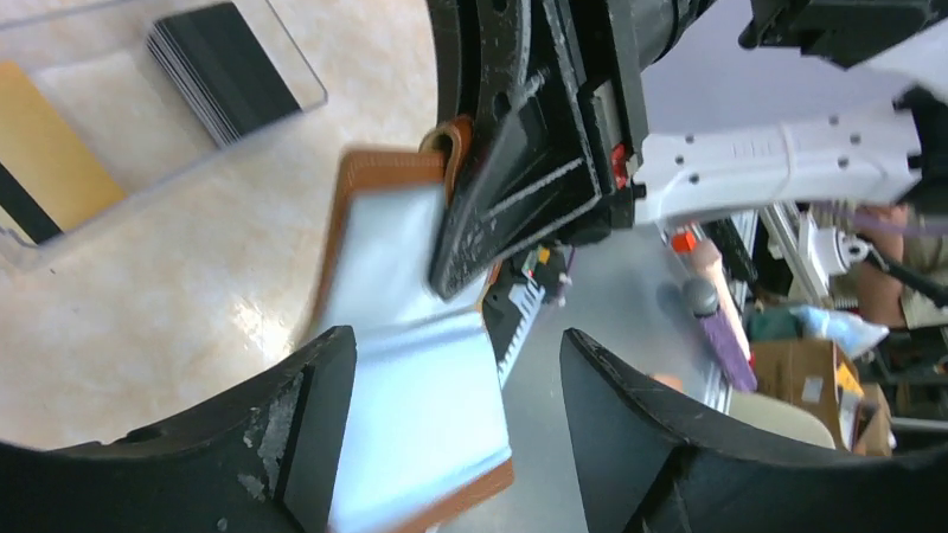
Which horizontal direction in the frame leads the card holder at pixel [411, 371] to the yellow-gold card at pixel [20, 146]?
Left.
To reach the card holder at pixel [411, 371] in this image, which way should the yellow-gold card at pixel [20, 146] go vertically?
Down.
